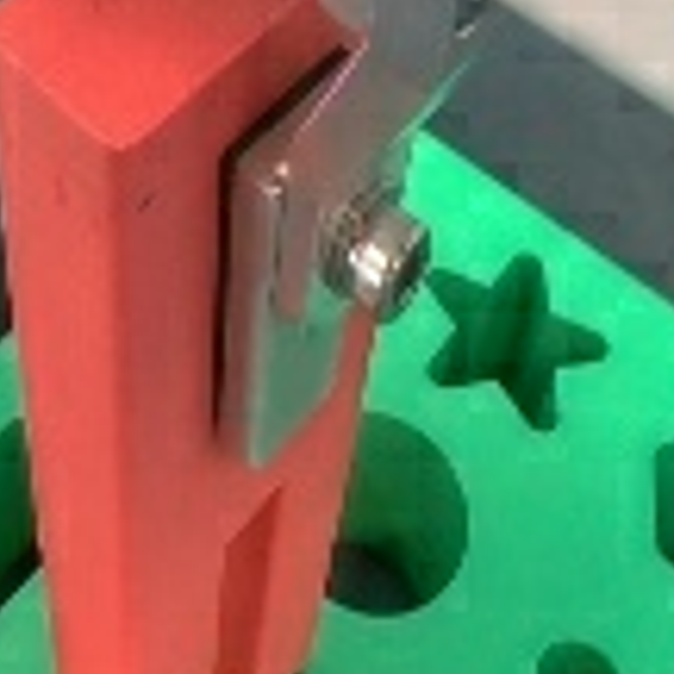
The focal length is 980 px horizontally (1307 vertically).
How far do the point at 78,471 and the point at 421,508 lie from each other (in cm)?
17.1

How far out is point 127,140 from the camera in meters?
0.11

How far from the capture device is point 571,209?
39.0 cm

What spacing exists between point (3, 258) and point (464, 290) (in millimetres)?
157

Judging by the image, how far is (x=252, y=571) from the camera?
20.2 centimetres

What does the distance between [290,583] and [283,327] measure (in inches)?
3.22

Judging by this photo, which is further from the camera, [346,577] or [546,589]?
[346,577]

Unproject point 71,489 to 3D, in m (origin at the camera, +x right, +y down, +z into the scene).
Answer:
(-0.041, 0.017, 0.146)

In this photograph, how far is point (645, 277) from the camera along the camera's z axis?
0.38 meters

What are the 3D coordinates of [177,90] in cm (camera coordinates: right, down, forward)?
(-1.8, -2.1, 11.1)

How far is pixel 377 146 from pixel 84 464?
5.4 centimetres

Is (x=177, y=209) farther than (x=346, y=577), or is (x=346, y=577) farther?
(x=346, y=577)

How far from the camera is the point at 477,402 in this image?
0.971 ft

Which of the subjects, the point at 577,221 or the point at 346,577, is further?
the point at 577,221

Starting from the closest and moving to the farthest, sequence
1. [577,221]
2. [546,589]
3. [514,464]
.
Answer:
[546,589] < [514,464] < [577,221]

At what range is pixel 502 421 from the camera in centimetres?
29.4

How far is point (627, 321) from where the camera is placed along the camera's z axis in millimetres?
321

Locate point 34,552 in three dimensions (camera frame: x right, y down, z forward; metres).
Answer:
(-0.096, 0.051, 0.297)

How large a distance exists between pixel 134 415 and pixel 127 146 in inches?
1.36

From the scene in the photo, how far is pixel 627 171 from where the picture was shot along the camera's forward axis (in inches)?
15.09

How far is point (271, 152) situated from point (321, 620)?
0.15m

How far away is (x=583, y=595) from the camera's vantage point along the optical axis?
26.6 centimetres

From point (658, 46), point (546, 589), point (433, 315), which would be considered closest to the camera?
point (658, 46)
